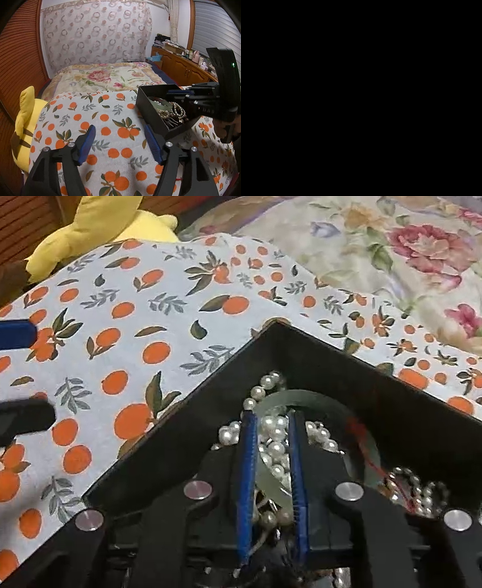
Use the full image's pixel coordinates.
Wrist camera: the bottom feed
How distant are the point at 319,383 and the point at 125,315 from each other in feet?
0.60

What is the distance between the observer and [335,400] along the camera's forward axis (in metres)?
0.18

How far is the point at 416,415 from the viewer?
0.15 meters

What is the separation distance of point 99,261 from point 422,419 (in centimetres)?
34.8

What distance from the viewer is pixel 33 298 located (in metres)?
0.32

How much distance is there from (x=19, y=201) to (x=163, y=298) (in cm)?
64.1

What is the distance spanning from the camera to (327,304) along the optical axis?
0.56m

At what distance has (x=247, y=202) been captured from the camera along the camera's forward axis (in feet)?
2.96

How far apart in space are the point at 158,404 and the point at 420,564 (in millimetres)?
185

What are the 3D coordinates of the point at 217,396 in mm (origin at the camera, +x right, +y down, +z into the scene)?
(-11, 2, 168)

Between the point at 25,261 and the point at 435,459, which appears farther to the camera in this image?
the point at 25,261

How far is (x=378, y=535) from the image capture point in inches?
2.68

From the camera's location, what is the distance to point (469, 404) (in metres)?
0.19

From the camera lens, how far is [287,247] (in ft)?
2.57

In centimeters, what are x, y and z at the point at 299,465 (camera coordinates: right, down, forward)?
(1.6, 2.1, 9.6)

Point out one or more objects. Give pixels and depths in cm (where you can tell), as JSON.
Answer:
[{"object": "black jewelry box", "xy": [393, 384], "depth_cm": 14.7}, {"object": "yellow plush toy", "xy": [104, 220], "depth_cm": 47.9}, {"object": "pale green bangle", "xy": [307, 403]}, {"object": "orange-print cloth", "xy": [137, 352], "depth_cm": 25.5}]

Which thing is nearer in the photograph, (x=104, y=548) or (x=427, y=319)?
(x=104, y=548)

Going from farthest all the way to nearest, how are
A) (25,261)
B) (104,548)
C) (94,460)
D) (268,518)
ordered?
(25,261), (94,460), (268,518), (104,548)
